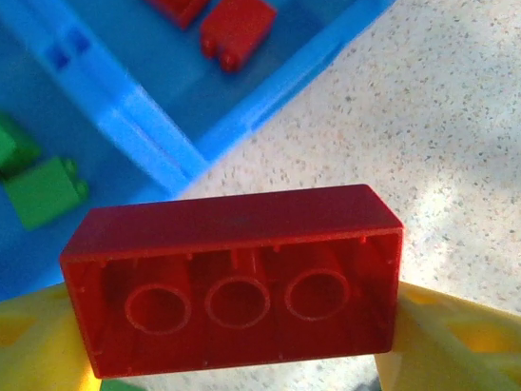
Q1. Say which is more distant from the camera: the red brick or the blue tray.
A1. The blue tray.

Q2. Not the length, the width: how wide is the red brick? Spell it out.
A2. Four centimetres.

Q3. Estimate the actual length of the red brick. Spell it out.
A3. Six centimetres.

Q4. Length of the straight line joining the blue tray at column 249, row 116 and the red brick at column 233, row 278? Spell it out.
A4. Fourteen centimetres.

